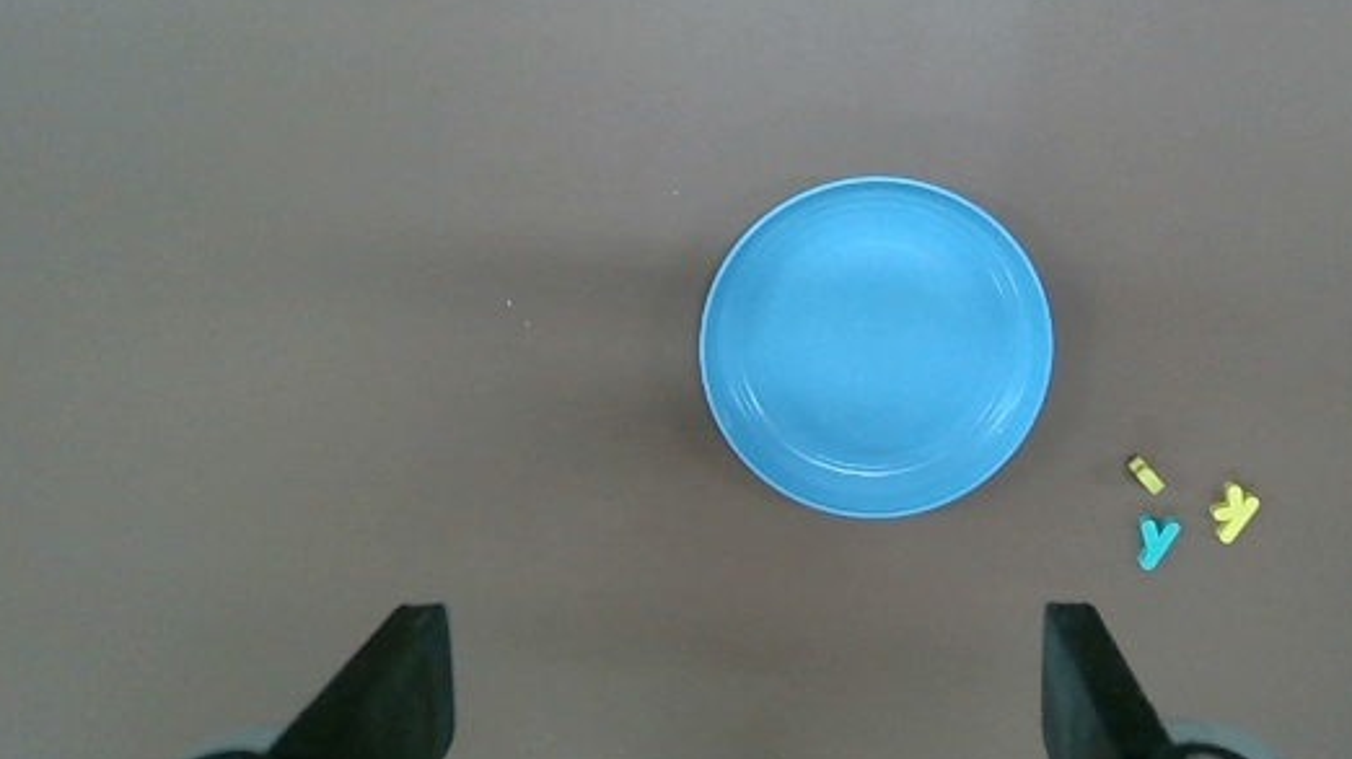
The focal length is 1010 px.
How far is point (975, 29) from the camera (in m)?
0.561
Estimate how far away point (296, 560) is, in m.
0.603
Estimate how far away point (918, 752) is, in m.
0.631
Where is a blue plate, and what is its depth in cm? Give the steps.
Location: (876, 325)
Opposite edges: (754, 469), (997, 225)
Size in pixels = √((997 − 754)² + (469 − 225)²) = 344 px
Actual size ≈ 19.5 cm
Depth = focal length × actual size ÷ size in pixels = 1010 × 19.5 ÷ 344 = 57.3 cm
